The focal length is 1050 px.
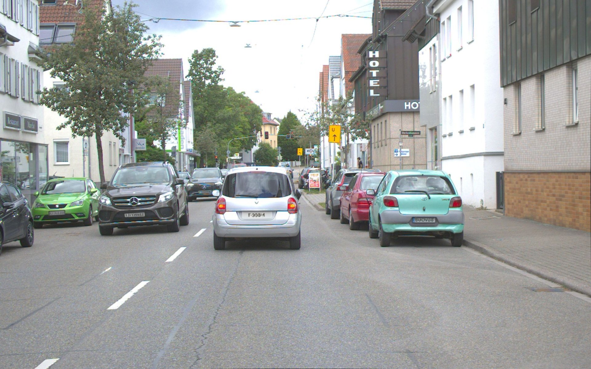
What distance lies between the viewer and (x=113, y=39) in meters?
38.5

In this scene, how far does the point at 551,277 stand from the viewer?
14947 millimetres

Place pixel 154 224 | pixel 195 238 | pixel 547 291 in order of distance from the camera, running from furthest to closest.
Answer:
pixel 154 224 → pixel 195 238 → pixel 547 291

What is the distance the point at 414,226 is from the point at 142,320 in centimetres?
1010

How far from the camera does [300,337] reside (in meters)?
9.78

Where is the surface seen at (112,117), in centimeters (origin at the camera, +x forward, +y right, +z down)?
(3807, -653, -229)

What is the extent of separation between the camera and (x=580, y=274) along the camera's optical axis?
49.3 feet

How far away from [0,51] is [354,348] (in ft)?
96.5

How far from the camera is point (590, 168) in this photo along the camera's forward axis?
21.4m

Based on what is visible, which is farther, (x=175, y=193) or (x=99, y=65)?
(x=99, y=65)

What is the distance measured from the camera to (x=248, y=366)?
843 centimetres

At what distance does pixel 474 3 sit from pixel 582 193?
44.5 feet

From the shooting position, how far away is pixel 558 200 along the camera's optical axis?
78.3 feet

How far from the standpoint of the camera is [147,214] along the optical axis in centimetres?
2577

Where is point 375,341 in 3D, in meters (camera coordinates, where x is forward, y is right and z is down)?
(9.60, 0.75, 1.45)

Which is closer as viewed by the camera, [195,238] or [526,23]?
[195,238]

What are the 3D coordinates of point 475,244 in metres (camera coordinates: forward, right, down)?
(20.80, 3.59, 1.25)

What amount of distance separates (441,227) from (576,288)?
663 cm

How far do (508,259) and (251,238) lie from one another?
4538 mm

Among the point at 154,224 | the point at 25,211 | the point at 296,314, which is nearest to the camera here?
the point at 296,314

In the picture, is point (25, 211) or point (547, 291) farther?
point (25, 211)

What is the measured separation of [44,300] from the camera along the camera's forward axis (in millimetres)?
13165

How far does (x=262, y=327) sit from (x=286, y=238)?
8.52 m
